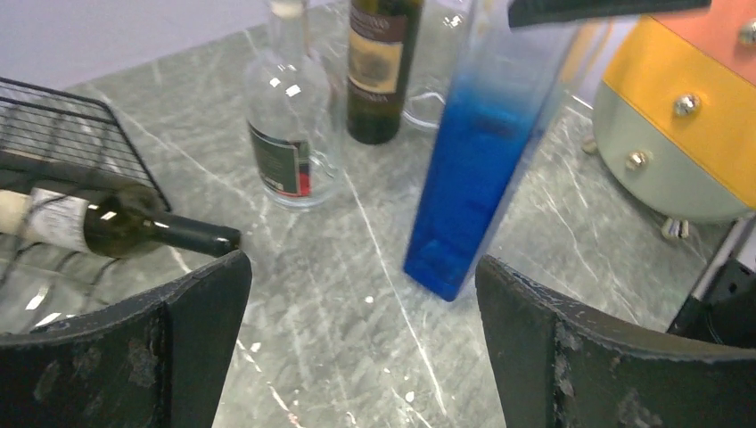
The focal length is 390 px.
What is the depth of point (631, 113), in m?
0.446
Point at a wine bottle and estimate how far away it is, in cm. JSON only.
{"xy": [74, 207], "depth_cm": 31.0}
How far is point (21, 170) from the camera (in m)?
0.330
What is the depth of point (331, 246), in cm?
40.8
